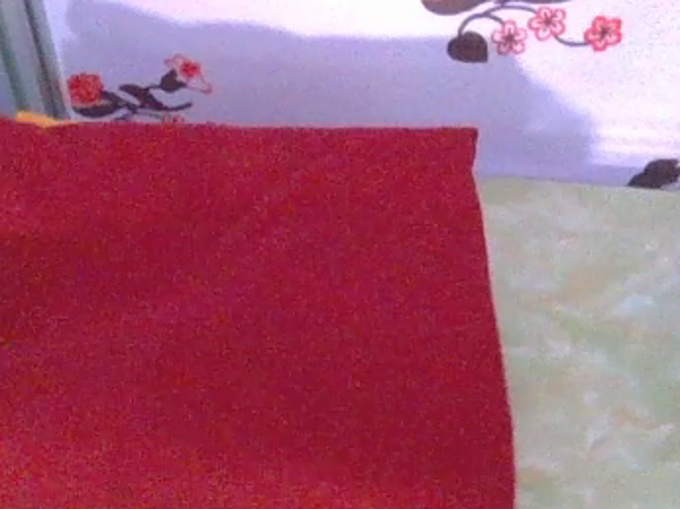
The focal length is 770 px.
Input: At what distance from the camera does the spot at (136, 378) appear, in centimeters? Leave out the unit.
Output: 24.7
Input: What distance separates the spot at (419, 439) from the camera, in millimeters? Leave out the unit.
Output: 242
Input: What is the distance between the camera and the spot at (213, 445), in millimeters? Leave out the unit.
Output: 227
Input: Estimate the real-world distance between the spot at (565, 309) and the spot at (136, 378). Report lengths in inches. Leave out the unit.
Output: 8.8
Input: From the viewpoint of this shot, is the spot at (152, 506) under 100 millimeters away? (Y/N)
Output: N.
